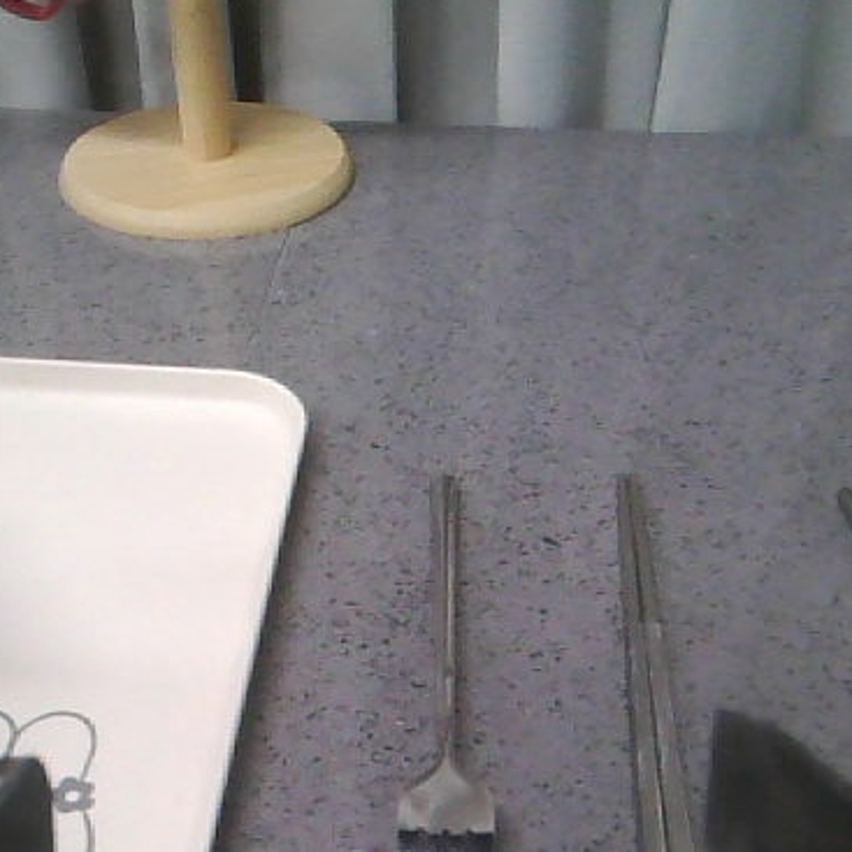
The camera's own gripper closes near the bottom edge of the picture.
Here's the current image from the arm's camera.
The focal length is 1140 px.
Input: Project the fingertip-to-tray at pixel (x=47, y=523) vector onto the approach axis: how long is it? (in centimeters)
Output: Around 25.8 cm forward.
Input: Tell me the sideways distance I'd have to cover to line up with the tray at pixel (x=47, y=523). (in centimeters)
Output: 11.1 cm to the left, roughly.
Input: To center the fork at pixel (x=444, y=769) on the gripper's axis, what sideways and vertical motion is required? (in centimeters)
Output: Go 1.6 cm to the right and 9.5 cm down.
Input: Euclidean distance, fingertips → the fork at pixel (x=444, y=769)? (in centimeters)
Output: That's about 18.5 cm.
